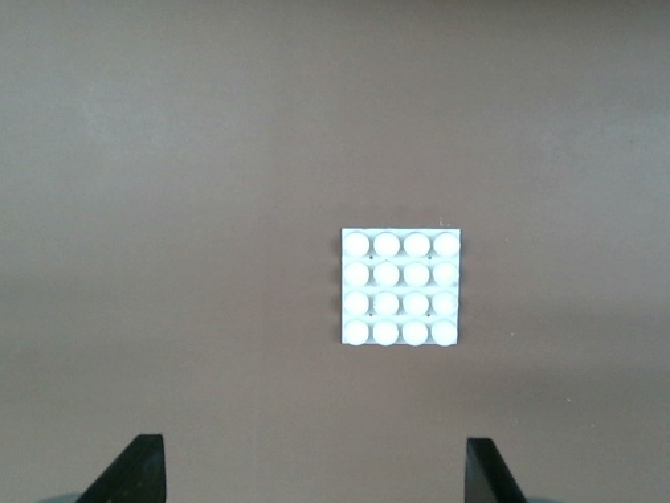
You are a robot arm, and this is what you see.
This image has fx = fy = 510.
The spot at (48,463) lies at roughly 605 millimetres from the camera.
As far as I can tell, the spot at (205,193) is 563 millimetres from the camera.
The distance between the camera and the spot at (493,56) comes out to 531 millimetres.
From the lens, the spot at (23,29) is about 558 millimetres away.
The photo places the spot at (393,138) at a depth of 546 millimetres.
